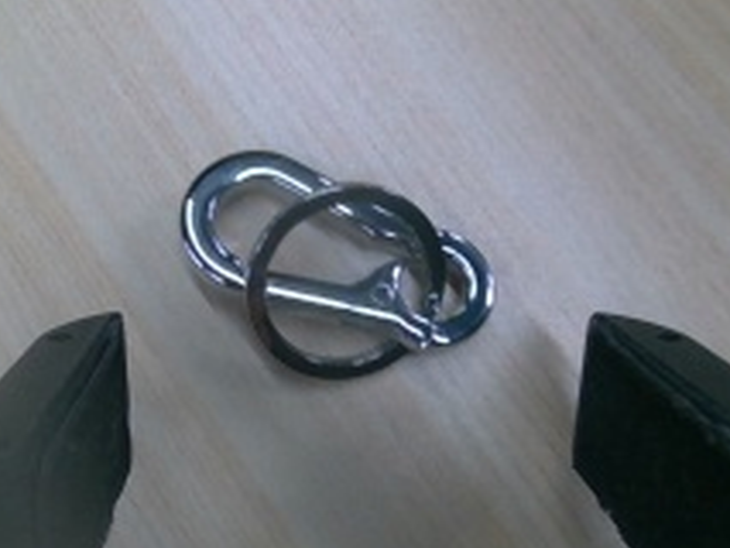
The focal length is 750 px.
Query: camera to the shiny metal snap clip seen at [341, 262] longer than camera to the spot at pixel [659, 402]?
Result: yep
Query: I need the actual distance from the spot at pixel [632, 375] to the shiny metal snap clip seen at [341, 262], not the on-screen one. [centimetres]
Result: 5.0 centimetres
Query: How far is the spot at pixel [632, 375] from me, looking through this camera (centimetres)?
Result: 8.5 centimetres
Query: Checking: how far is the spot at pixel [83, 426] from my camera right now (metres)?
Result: 0.076 metres
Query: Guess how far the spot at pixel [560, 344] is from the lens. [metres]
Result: 0.120 metres
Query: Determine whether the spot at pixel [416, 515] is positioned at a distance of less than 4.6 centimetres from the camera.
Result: nope
